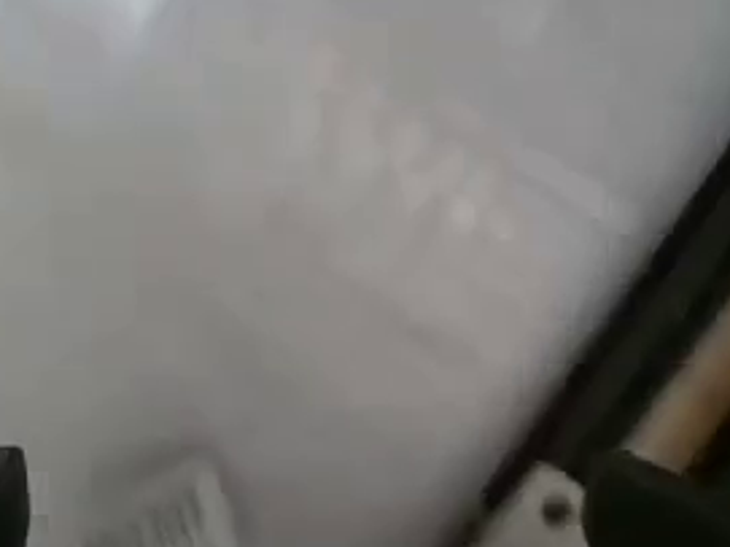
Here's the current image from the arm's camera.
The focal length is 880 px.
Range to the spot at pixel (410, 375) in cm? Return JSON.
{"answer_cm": 27.1}

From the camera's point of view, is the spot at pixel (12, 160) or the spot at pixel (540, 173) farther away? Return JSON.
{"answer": "spot at pixel (540, 173)"}

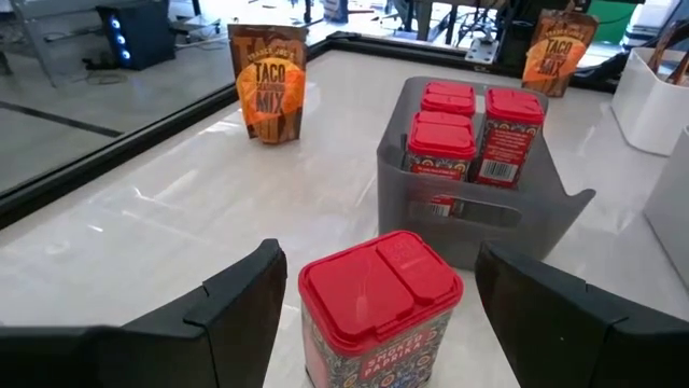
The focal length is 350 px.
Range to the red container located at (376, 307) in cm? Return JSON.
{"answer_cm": 13.5}

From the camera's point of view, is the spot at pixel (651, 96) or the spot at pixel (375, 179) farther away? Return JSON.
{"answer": "spot at pixel (651, 96)"}

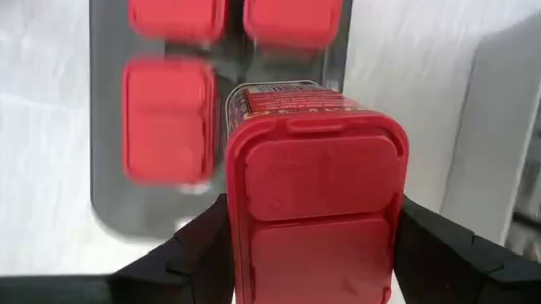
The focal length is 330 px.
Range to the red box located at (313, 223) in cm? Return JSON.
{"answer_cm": 9.0}

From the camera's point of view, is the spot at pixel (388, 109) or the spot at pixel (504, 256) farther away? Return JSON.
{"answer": "spot at pixel (388, 109)"}

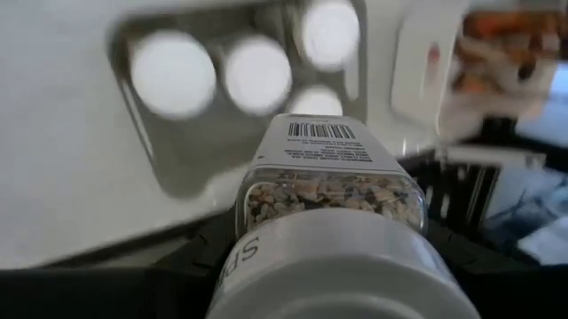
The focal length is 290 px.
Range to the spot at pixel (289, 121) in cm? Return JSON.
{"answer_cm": 13.4}

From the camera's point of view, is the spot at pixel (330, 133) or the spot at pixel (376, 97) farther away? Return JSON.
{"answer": "spot at pixel (376, 97)"}

